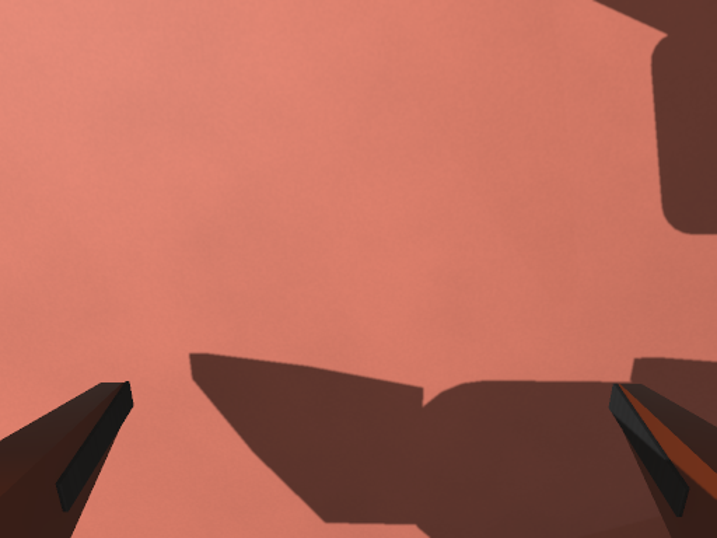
> how far away is the spot at pixel [366, 93] from the camera in this shot
Give it in centimetres.
Its depth is about 11 cm.
> Quick one: the spot at pixel [552, 485] nearer the lens than the spot at pixel [451, 38]?
no
> Depth to the tray at [360, 255], please. Give it in centimetres.
Looks like 12 cm.
> The tray at [360, 255] to the spot at pixel [546, 91], how far in centimetres?
About 5 cm, straight-line.
